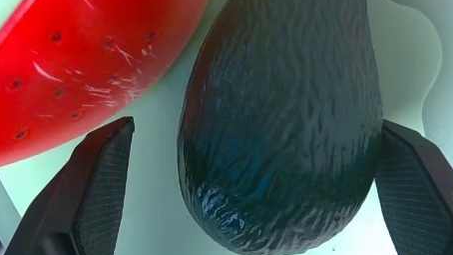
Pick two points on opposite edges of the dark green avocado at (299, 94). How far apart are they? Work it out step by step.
True size ≈ 5.0 cm
Opposite edges: (186, 94), (380, 94)
Size in the image = 380 − 186 = 194 px
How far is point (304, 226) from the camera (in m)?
0.095
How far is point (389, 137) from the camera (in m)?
0.107
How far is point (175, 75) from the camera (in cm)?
15.2
